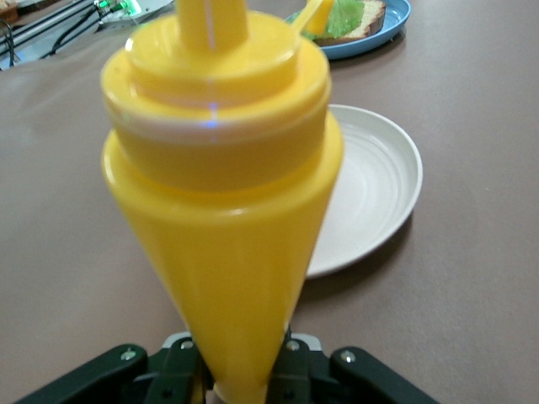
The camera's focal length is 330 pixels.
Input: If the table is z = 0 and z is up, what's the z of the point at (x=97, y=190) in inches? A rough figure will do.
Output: approx. 0 in
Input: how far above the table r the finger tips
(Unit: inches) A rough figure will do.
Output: approx. 2 in
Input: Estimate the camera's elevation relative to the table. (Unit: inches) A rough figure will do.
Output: approx. 8 in
